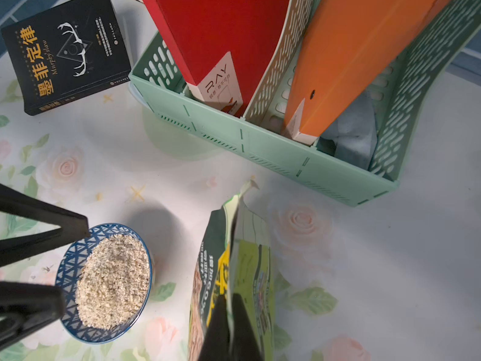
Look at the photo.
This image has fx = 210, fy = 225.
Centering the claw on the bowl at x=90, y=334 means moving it 15.0 centimeters to the left and 15.3 centimeters down.
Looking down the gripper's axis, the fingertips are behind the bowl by 7.0 centimeters.
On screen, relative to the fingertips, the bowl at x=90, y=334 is lower.
